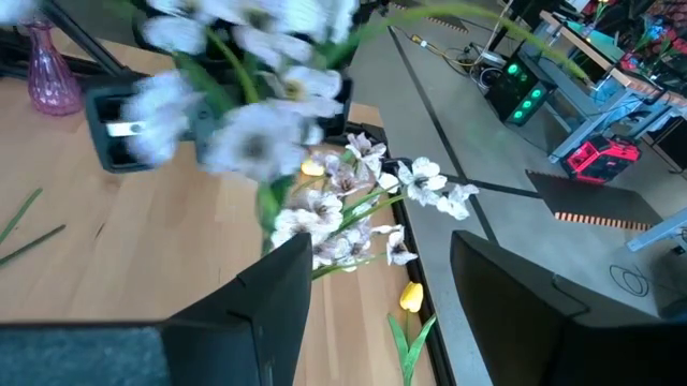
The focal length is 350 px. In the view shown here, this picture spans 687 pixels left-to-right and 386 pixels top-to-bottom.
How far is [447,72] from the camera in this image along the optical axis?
3715mm

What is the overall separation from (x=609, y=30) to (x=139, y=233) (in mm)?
4086

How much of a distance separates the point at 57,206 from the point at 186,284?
0.215m

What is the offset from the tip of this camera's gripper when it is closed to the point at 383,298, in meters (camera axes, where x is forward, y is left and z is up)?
(0.457, -0.057, -0.155)

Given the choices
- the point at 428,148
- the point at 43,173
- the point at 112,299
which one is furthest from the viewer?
the point at 428,148

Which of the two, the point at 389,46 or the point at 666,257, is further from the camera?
the point at 389,46

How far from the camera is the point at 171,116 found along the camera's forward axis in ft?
0.720

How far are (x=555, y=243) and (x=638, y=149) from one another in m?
1.456

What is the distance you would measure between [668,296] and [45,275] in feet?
10.641

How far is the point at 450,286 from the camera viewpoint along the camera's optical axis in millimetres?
1757

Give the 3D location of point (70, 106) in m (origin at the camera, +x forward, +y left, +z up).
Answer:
(0.586, 0.460, 0.143)

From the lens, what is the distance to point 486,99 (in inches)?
142.23

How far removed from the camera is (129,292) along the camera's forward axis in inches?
17.54

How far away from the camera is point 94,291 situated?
432 mm

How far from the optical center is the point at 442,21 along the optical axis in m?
4.767

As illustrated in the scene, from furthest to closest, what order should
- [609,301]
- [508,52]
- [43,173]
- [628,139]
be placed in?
[508,52]
[628,139]
[43,173]
[609,301]

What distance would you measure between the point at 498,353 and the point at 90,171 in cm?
63.5

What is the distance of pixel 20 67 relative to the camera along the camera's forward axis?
1.992ft

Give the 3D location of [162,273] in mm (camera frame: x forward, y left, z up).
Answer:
(475, 245, -113)

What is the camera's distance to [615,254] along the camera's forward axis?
246.2 centimetres

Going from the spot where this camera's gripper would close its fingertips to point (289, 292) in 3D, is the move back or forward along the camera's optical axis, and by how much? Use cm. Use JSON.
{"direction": "back", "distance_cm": 2.8}

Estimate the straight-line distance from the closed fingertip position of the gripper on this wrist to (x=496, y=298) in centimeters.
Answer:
3.9

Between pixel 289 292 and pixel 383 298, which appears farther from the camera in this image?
pixel 383 298

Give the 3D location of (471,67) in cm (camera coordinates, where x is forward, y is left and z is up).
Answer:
(389.2, -145.0, 139.3)

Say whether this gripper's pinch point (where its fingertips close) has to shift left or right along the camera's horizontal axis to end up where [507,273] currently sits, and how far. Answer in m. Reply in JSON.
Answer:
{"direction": "right", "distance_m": 0.026}

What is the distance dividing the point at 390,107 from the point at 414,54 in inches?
51.41
